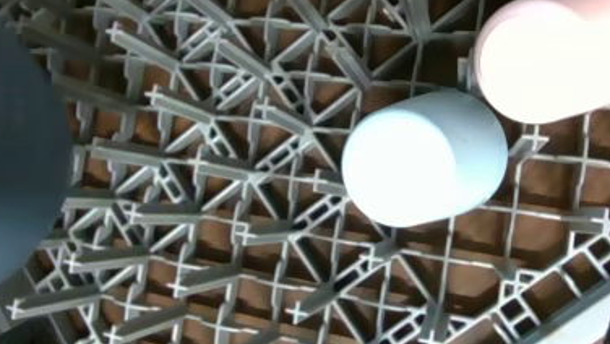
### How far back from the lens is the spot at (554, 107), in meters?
0.234 m, roughly.

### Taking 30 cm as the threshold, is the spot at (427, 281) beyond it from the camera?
Yes.

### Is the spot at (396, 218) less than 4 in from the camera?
No.

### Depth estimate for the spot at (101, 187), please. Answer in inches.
17.1 in.

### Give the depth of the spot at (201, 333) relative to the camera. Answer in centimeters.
The spot at (201, 333) sits about 40.2 cm away.

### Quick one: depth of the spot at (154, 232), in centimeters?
About 41.2 cm.

